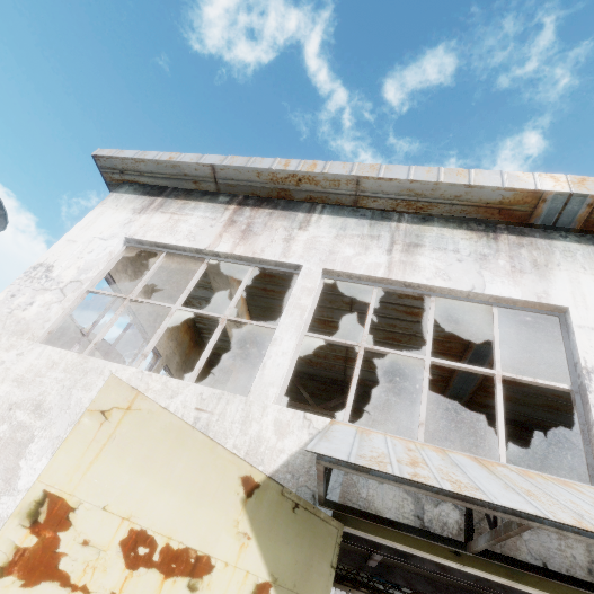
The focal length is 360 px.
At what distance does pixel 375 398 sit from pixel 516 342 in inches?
191

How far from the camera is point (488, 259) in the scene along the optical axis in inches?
243

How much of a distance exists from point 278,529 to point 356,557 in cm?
337

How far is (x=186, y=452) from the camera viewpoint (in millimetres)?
2520

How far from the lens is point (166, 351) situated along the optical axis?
11102 mm

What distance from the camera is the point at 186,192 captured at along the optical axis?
827cm

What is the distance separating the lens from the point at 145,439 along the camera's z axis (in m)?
2.33

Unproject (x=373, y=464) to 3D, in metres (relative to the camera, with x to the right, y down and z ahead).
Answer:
(0.55, 1.21, 2.54)

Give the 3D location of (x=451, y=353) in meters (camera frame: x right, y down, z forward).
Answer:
(4.32, 1.59, 10.09)

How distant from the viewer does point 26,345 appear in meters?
5.50

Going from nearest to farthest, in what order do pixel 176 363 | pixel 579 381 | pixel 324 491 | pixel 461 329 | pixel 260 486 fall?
pixel 260 486, pixel 324 491, pixel 579 381, pixel 461 329, pixel 176 363

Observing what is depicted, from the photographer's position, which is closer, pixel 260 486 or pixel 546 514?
pixel 546 514

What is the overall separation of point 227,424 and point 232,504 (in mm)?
1790

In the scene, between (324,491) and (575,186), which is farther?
(575,186)

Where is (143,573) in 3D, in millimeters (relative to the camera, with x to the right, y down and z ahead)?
(-941, 1693, 2109)

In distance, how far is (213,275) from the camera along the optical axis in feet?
25.0

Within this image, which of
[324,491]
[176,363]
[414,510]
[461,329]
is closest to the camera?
[324,491]

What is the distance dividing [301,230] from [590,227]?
516 centimetres

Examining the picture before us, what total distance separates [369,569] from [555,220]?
22.1 ft

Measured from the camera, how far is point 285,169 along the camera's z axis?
292 inches

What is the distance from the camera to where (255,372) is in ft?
32.5

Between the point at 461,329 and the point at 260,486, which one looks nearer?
the point at 260,486

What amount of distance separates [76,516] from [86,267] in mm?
5728
